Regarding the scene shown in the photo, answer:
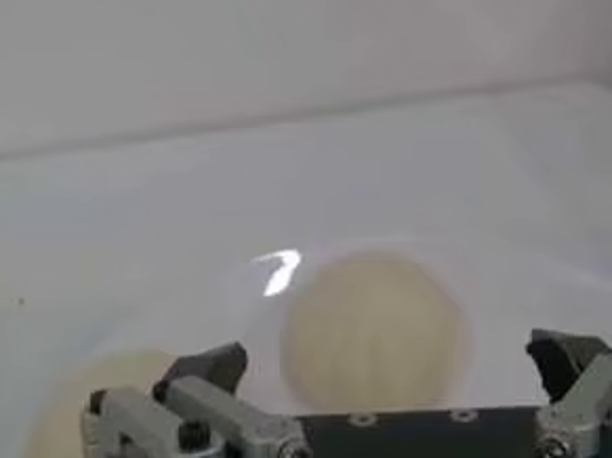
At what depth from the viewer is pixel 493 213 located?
0.416 meters

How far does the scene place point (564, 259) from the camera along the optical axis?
14.99 inches

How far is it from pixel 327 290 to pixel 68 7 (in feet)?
0.812

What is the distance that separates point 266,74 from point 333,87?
51mm

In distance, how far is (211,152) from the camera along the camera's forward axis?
0.491 metres

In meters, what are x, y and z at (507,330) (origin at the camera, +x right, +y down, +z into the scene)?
(0.099, 0.050, 0.339)

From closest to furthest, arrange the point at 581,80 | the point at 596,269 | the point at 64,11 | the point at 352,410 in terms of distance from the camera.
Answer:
the point at 352,410
the point at 596,269
the point at 64,11
the point at 581,80

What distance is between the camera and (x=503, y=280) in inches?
14.44

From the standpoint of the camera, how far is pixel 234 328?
35.3 centimetres

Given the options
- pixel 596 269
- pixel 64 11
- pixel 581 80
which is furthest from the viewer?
pixel 581 80

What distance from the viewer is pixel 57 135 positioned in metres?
0.501

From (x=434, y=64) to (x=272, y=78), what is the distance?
0.398 ft

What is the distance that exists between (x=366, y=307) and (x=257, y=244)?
0.281 ft

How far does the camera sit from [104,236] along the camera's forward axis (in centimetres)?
42.6

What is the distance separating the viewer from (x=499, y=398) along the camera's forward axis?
310 mm

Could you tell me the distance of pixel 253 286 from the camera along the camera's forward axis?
38.0 centimetres

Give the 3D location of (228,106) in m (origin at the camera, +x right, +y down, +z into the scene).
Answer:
(-0.056, -0.089, 0.507)

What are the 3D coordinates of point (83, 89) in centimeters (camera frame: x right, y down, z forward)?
(-15.1, -9.6, 48.2)

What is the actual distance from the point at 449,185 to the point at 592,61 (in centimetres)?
19.3

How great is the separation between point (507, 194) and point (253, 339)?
0.617 ft

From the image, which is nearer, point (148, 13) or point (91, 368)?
point (91, 368)

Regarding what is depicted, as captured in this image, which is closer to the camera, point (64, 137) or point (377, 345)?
point (377, 345)

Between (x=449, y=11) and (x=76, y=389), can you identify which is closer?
(x=76, y=389)
